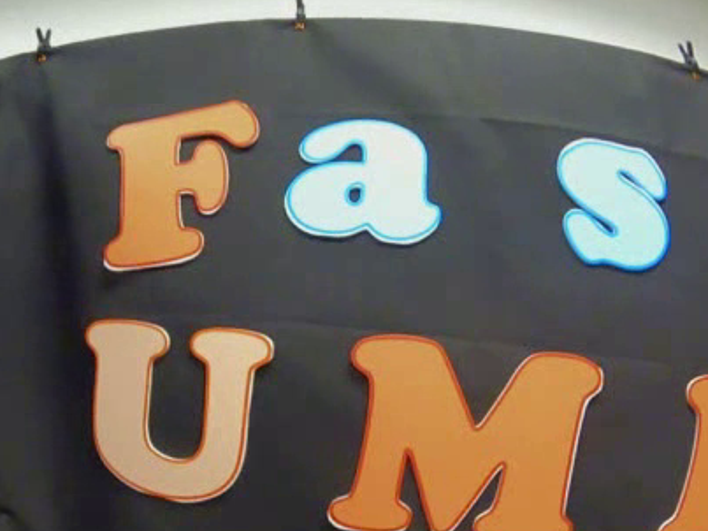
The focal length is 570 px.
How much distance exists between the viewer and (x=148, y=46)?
0.980 m

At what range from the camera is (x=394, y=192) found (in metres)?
0.836

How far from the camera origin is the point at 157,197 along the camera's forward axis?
877 millimetres

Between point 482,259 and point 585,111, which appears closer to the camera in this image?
point 482,259

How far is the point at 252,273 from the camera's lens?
0.817 m

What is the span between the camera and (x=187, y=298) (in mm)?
820

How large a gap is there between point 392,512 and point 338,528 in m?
0.082

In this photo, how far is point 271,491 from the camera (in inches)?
28.51

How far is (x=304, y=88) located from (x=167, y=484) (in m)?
0.764

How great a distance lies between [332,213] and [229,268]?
181 mm

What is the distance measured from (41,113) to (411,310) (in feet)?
2.747

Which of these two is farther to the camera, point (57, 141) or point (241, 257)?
point (57, 141)

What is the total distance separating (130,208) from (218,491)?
0.539 meters

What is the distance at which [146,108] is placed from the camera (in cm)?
93.1

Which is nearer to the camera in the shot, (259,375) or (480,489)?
(480,489)

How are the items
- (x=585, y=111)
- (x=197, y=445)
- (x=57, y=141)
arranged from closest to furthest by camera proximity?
(x=197, y=445) < (x=585, y=111) < (x=57, y=141)

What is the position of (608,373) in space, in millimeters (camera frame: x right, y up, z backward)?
(370, -145, -728)

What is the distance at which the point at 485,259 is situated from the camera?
0.791 metres

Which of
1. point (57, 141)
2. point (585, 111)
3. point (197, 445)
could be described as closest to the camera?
point (197, 445)

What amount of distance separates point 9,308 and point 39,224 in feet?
0.631

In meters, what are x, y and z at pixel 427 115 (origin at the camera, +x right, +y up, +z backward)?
(0.131, 0.272, -0.875)

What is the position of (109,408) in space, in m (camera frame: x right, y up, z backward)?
(-0.386, -0.257, -0.802)

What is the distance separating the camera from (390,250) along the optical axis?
2.650 ft
